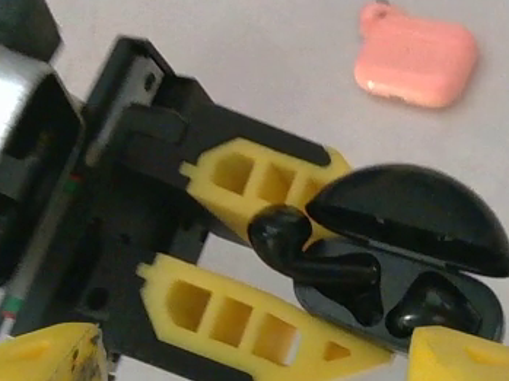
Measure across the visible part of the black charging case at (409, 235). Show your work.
Physical span ~ 4.1 cm
Edge pixels: (395, 349), (419, 167)
Span in pixels = sqrt((419 - 395)**2 + (349 - 167)**2) = 184 px
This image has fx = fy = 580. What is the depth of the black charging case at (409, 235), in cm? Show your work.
Distance from the camera = focal length * physical span / span in pixels = 580 * 4.1 / 184 = 12.9 cm
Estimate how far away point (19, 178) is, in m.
0.119
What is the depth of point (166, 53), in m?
0.411
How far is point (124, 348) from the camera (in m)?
0.140
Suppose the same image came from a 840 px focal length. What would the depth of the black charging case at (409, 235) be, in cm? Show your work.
Distance from the camera = focal length * physical span / span in pixels = 840 * 4.1 / 184 = 18.7 cm
